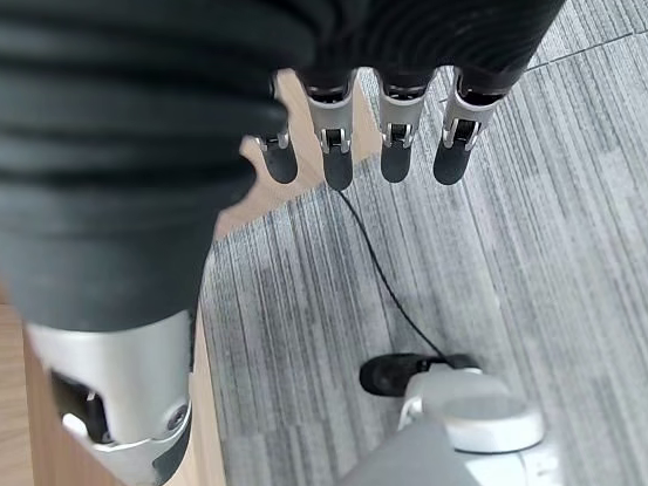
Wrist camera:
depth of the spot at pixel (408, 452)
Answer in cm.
about 19.3 cm
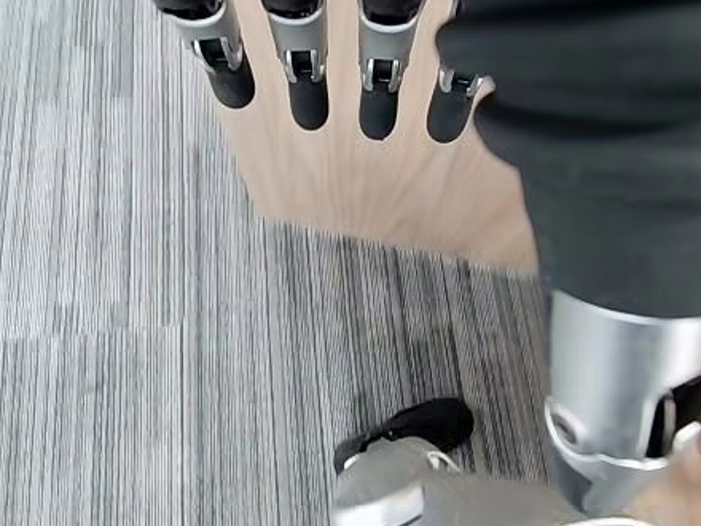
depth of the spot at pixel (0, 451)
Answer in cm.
about 62.7 cm
